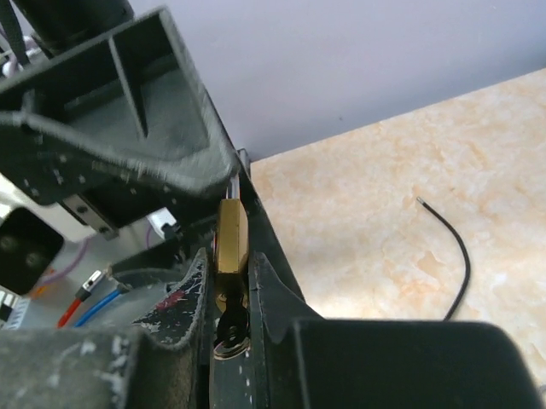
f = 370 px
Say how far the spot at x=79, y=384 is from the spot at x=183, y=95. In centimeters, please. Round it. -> 11
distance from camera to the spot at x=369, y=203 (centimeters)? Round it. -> 60
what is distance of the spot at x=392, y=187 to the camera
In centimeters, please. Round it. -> 61
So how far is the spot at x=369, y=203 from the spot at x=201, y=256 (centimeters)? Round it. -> 50
